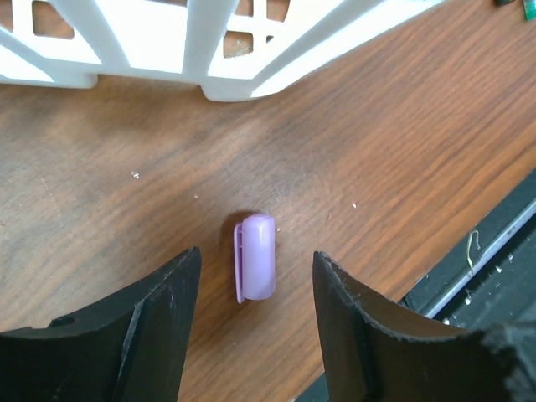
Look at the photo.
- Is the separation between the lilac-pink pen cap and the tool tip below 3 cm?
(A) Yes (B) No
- (A)
